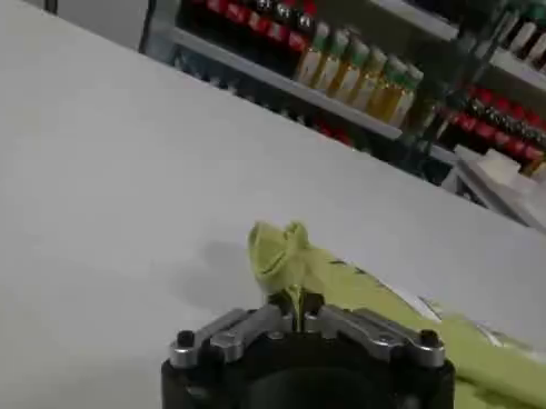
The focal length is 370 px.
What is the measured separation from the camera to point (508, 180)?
104.3 centimetres

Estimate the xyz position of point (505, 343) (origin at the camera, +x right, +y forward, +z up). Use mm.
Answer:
(177, 276, -106)

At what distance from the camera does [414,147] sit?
1256 millimetres

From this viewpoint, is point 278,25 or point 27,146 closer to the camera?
point 27,146

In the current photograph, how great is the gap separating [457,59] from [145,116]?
1.107 metres

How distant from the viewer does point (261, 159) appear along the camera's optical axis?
43.0 cm

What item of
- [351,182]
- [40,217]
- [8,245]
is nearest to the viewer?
[8,245]

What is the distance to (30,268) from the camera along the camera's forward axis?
0.190 m

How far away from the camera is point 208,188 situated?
331mm

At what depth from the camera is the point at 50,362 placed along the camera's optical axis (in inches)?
6.12

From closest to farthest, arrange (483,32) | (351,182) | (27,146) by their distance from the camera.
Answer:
(27,146), (351,182), (483,32)

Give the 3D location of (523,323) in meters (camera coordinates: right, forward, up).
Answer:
(0.249, 0.360, -0.119)

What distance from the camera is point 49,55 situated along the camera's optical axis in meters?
0.435

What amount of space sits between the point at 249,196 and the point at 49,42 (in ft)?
1.150

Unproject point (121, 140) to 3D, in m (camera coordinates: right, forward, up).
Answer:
(-0.139, 0.337, 0.059)

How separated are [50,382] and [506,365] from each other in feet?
0.924

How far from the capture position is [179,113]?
1.463 ft

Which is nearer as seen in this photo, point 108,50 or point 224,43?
point 108,50

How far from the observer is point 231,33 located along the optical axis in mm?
1254

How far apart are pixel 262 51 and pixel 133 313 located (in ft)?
4.087

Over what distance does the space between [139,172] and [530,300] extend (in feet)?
1.446

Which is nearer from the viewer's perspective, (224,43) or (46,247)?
(46,247)

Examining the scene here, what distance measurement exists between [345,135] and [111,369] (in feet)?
4.489
